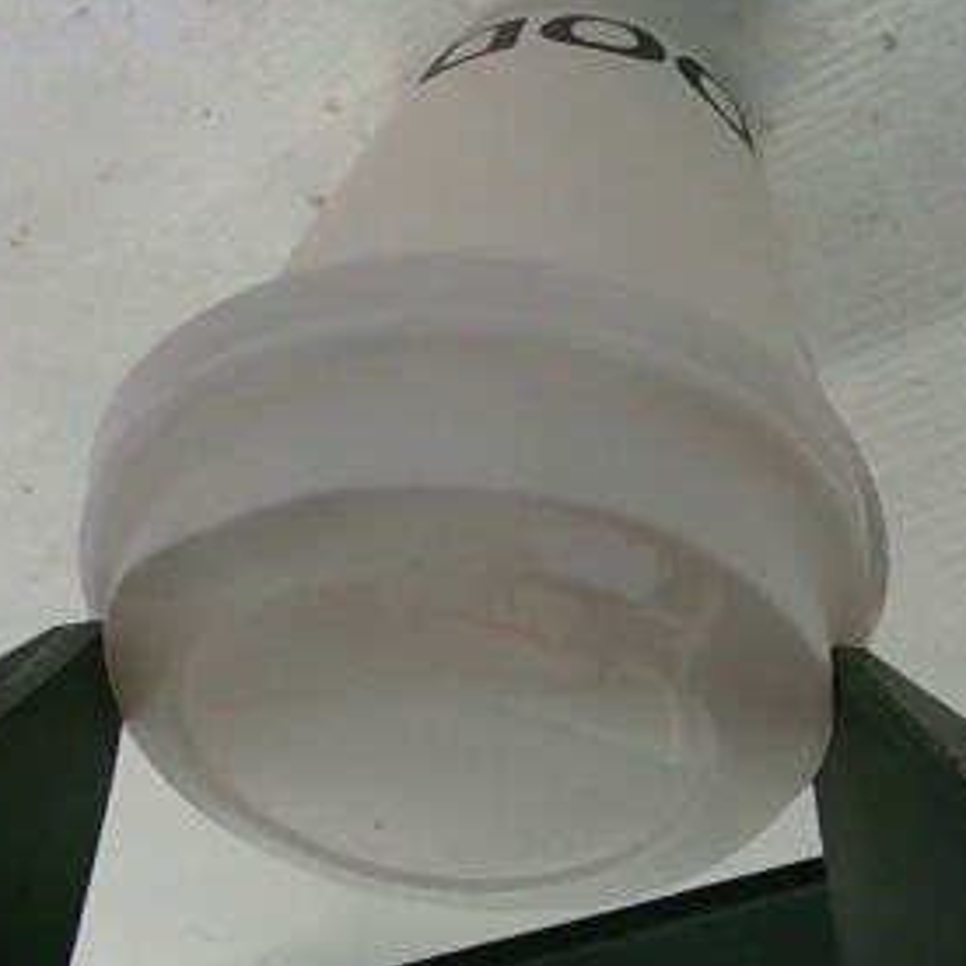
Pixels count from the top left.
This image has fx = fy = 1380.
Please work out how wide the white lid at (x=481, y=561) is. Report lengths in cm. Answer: It measures about 8.1 centimetres.
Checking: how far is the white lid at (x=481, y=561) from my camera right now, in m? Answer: 0.123 metres or so.
